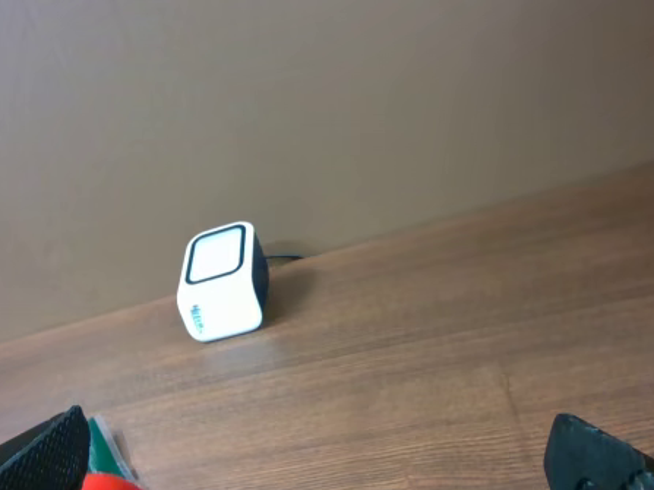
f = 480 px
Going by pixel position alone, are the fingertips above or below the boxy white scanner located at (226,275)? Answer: below
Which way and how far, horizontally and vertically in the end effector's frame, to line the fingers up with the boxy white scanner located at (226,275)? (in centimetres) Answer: 10.1 left, 15.4 down
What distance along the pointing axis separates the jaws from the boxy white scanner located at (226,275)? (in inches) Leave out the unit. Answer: 15.1
